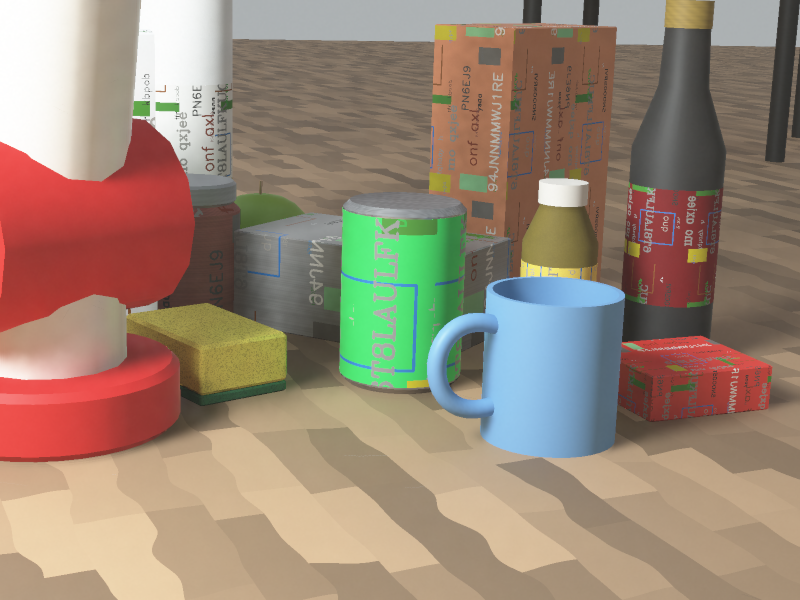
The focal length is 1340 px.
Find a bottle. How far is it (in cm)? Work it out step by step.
Location: (675, 189)
Endpoints: (630, 168), (723, 175)
Apparent size = √((723 - 630)² + (175 - 168)²) = 93 px
Real size ≈ 5.8 cm
Distance from the camera = focal length × real size / apparent size = 1340 × 5.8 / 93 = 83.6 cm
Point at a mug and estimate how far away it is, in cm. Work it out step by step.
Location: (541, 366)
Endpoints: (428, 358), (619, 372)
Apparent size = √((619 - 428)² + (372 - 358)²) = 192 px
Real size ≈ 10.1 cm
Distance from the camera = focal length × real size / apparent size = 1340 × 10.1 / 192 = 70.5 cm
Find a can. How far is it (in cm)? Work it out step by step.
Location: (399, 287)
Endpoints: (400, 393), (405, 192)
Apparent size = √((405 - 400)² + (393 - 192)²) = 201 px
Real size ≈ 12.2 cm
Distance from the camera = focal length × real size / apparent size = 1340 × 12.2 / 201 = 81.3 cm
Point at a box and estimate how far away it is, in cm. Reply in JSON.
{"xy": [520, 120], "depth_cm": 94.8}
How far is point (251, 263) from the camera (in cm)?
92.0
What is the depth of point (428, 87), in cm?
316.7
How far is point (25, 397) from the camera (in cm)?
65.1
